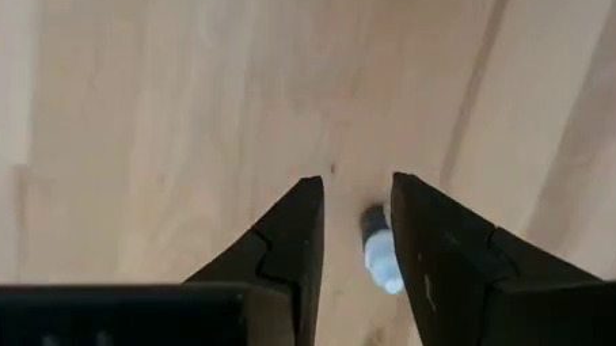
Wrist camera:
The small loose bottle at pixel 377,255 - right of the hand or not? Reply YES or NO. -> YES
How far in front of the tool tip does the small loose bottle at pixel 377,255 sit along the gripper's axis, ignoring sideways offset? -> 4.9cm
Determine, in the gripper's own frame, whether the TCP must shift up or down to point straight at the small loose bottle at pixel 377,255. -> down
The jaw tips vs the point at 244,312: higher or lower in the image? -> higher
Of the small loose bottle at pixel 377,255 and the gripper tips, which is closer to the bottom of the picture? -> the small loose bottle at pixel 377,255
